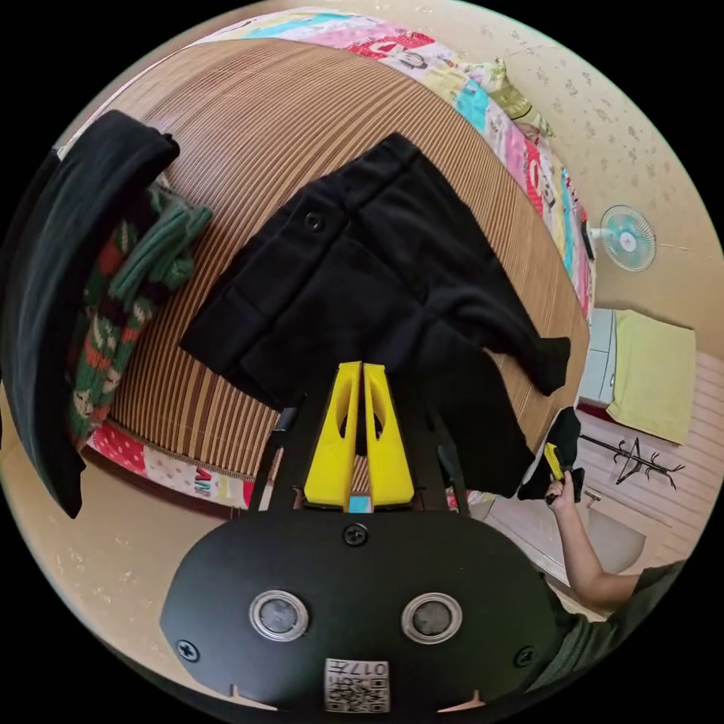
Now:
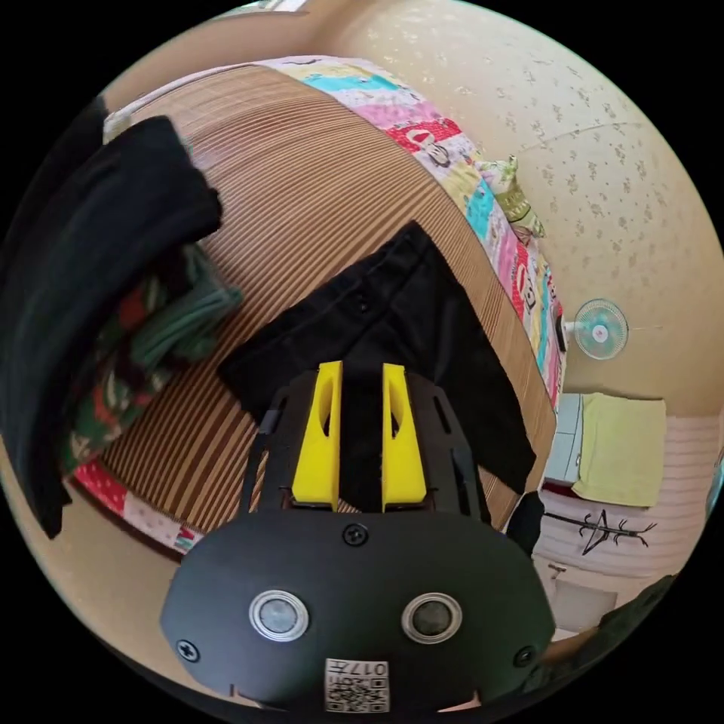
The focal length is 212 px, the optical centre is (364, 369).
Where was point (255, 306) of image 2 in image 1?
[230, 219]
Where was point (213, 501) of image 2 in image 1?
[224, 427]
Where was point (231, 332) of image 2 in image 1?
[211, 249]
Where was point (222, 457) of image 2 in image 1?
[225, 377]
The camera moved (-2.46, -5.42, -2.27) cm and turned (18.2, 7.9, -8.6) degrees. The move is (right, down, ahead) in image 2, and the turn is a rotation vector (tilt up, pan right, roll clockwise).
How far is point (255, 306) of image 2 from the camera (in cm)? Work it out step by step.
Match in image 1: (230, 219)
Lens distortion: too large to triangulate
Estimated depth ≈ 21.4 cm
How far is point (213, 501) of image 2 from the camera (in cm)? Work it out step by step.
Match in image 1: (224, 427)
Lens distortion: too large to triangulate
Estimated depth ≈ 18.3 cm
